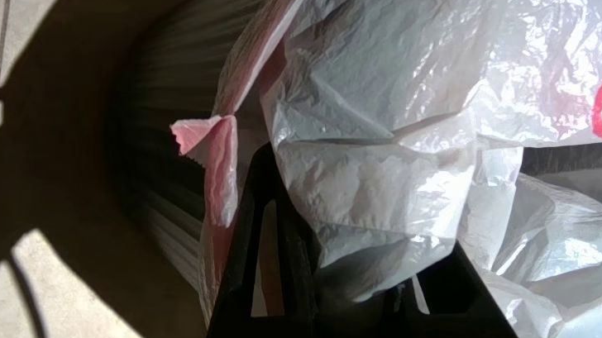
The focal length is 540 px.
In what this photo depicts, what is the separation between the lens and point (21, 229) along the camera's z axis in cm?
33.8

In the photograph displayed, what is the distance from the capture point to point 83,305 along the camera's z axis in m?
0.360

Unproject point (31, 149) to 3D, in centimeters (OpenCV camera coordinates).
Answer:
(-17.3, -1.3, 33.8)

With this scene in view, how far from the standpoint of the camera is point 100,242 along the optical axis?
14.30 inches

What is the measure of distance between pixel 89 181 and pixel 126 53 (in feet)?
0.295

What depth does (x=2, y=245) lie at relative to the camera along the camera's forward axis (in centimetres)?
33.4

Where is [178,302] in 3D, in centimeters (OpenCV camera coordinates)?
(-9.1, 10.0, 39.4)

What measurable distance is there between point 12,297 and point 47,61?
154mm

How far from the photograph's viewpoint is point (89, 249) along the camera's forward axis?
360 millimetres

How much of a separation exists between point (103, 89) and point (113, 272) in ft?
0.413

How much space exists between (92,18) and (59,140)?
0.083 m

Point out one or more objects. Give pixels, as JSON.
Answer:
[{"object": "bin", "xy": [168, 116]}]

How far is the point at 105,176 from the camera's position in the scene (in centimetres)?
36.0

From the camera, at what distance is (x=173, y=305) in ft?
1.285

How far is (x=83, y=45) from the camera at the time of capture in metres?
0.348
